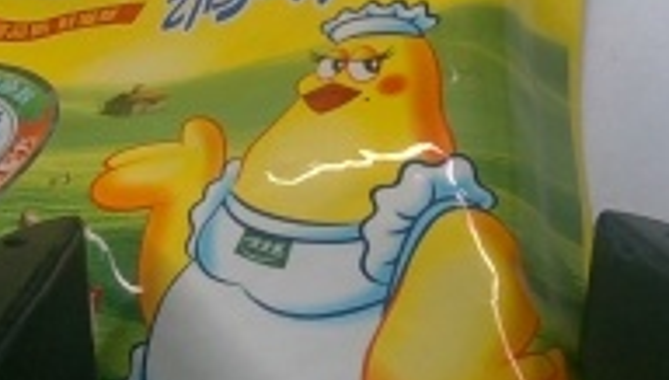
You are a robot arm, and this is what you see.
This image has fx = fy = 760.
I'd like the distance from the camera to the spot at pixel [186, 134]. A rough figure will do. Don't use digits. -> Five inches
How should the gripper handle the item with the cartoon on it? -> Grip it gently to avoid tearing it
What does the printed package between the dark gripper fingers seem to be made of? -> Glossy plastic film
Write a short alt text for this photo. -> A shiny package showing a cartoon bird in a frilly apron and cap, seen between two dark gripper fingers.
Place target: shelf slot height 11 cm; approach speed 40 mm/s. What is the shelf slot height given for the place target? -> 11 cm
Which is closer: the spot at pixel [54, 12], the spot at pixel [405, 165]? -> The spot at pixel [405, 165]
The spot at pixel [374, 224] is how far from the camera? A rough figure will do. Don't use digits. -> Four inches
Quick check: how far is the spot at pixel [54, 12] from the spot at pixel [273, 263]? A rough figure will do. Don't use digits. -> Three inches
